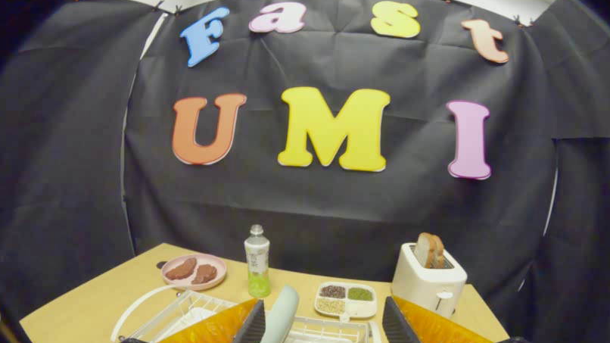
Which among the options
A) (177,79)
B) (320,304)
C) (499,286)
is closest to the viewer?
(320,304)

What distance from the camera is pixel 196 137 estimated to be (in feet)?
2.759

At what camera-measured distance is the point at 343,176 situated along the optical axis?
75.9 cm

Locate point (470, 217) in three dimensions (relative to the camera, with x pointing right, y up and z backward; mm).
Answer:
(558, -159, -673)

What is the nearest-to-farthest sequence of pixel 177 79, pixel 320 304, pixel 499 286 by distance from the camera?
pixel 320 304 < pixel 499 286 < pixel 177 79

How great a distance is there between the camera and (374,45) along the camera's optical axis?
736mm

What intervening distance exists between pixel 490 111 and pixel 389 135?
0.407 meters

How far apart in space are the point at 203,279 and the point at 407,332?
2.102 feet

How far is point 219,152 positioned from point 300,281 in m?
0.562

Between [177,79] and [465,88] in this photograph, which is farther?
[177,79]

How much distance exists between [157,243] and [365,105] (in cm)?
100.3

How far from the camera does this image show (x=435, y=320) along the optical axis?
8.5 centimetres

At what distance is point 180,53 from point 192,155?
1.808ft

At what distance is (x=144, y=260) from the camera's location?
2.166 ft

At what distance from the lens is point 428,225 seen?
2.308 feet

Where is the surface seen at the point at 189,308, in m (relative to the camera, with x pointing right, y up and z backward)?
(-0.274, -0.336, -0.419)

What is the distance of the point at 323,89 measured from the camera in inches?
30.42

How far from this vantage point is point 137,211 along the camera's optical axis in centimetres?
83.8

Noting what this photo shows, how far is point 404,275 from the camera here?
19.35 inches

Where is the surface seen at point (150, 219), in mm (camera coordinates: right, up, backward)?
(-657, -199, -854)

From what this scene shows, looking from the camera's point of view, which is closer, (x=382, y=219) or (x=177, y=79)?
(x=382, y=219)

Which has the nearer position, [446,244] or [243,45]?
[446,244]

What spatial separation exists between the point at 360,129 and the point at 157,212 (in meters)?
0.863
